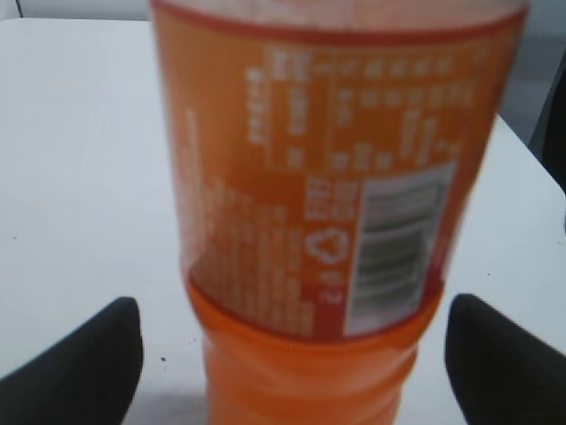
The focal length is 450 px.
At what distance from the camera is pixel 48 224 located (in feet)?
0.934

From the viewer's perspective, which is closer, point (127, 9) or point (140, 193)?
point (140, 193)

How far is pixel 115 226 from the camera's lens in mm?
289

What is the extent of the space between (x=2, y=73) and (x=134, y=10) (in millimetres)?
237

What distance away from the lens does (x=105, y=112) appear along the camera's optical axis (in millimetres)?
390

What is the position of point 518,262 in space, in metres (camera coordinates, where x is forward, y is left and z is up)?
(0.275, -0.143, -0.031)

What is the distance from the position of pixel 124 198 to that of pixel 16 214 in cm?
6.4

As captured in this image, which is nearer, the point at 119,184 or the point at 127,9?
the point at 119,184

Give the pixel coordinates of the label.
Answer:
(335, 186)

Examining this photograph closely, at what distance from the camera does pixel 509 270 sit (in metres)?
0.270

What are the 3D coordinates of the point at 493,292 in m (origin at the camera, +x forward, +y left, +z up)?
(0.255, -0.118, -0.045)

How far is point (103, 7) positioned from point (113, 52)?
0.179 metres

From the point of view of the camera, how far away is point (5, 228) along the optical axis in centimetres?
27.9

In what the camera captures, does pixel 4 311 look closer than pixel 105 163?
Yes

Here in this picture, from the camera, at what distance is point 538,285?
0.263m

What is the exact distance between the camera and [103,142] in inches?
14.02

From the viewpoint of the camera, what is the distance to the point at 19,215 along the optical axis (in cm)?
28.8

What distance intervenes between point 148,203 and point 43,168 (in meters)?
0.085
